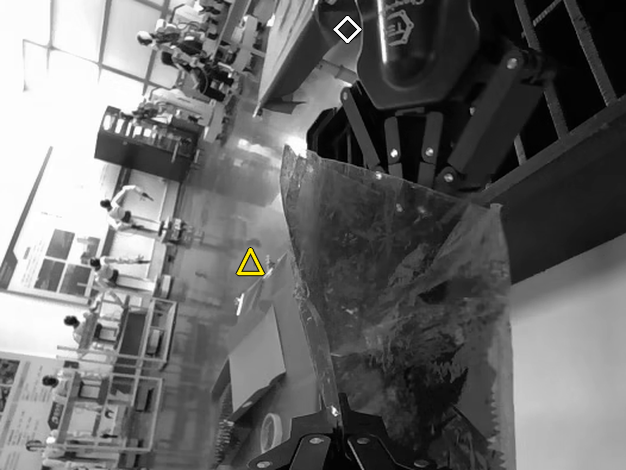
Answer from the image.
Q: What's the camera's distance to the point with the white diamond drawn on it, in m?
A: 1.63
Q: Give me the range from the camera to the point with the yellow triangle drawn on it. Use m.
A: 4.19
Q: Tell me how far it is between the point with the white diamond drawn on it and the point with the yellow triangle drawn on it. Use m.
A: 2.81
